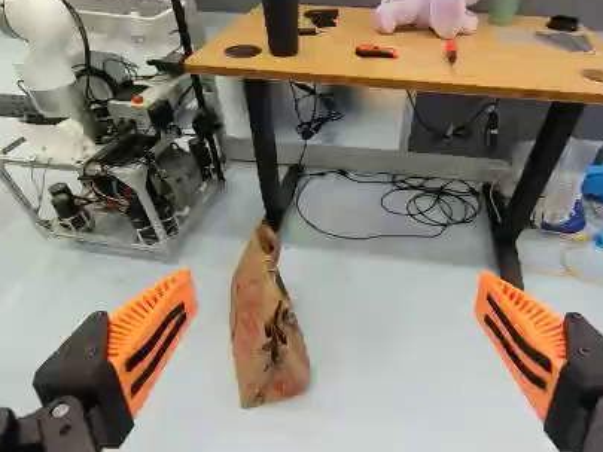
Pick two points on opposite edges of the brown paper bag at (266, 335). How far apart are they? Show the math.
Actual span ≈ 42.8 cm
Opposite edges: (250, 237), (277, 400)
Span in the image = √((277 - 250)² + (400 - 237)²) = 165 px
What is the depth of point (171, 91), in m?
1.163
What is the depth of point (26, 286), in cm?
119.3
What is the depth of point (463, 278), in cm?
123.6
